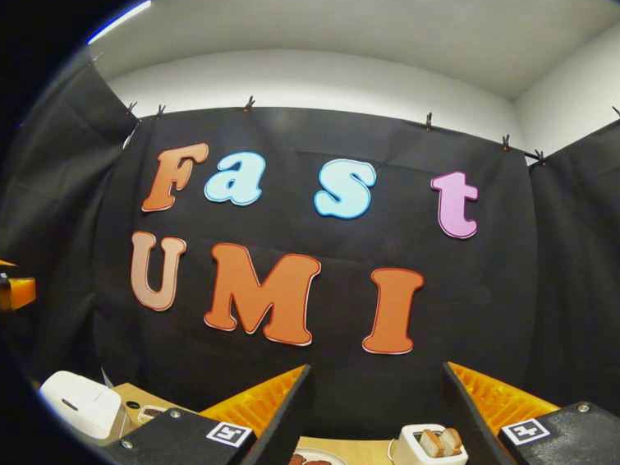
I want to know how far the spot at pixel x=334, y=336 is from the camera. Report lengths in centimetres.
77.1 cm
Estimate how far the spot at pixel x=334, y=336 lies from the spot at pixel x=549, y=135 in the physical scene. Report lengths in centimetres.
213.5 cm
From where this photo was taken, how far away is the spot at pixel x=566, y=109? Report lengths in centimetres.
104.1 cm
What is the distance between the camera and the spot at pixel x=549, y=135? Report lengths in centimetres.
125.2 cm
